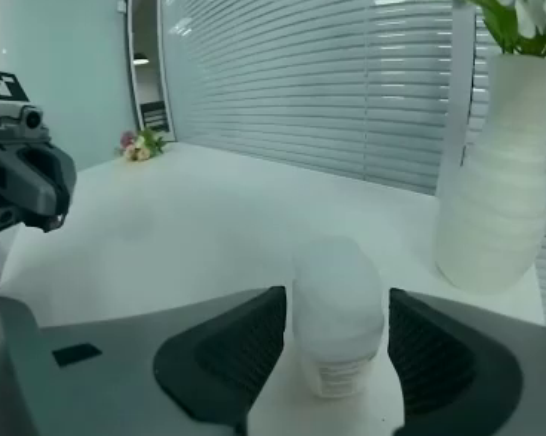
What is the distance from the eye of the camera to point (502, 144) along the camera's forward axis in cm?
9.6

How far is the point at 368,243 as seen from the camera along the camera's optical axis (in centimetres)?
25.5

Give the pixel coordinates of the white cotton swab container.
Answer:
(339,328)

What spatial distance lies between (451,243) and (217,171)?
475 mm

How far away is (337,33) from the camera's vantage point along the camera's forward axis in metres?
0.30

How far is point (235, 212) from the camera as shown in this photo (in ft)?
1.15

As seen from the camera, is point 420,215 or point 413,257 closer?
point 413,257

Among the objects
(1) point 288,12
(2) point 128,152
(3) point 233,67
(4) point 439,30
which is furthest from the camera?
(2) point 128,152

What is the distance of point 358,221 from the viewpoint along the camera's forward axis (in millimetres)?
293

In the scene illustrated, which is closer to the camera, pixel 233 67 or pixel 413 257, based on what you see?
pixel 413 257

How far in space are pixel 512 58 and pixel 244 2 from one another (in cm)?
59.5

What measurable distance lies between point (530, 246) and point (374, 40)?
0.36 m

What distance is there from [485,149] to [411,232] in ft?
0.53

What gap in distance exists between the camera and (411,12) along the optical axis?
200mm

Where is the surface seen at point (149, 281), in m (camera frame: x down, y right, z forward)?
(0.073, -0.140, 0.251)

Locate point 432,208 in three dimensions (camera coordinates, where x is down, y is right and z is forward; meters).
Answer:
(-0.007, 0.242, 0.287)

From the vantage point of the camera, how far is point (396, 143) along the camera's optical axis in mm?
325

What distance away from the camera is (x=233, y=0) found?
0.42 meters
